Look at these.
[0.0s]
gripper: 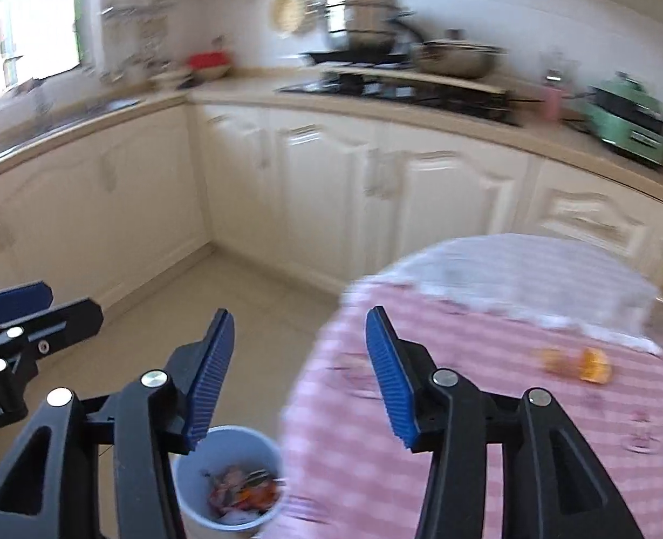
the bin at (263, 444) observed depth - 25.1 inches
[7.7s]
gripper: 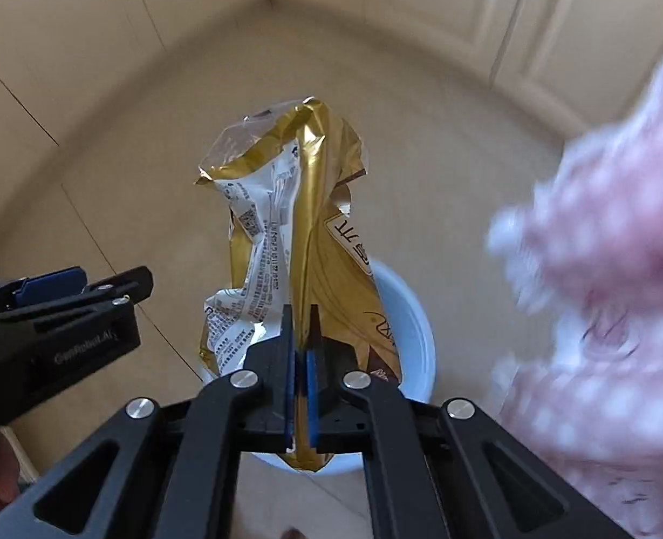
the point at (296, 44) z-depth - 30.7 inches
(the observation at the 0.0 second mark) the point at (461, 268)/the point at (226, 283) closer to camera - the point at (461, 268)
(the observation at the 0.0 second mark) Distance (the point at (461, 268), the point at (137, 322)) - 48.9 inches
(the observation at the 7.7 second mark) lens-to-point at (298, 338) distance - 4.5 inches
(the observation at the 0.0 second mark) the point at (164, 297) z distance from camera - 51.1 inches
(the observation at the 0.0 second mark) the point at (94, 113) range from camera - 37.8 inches
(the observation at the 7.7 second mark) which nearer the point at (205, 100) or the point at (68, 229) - the point at (68, 229)
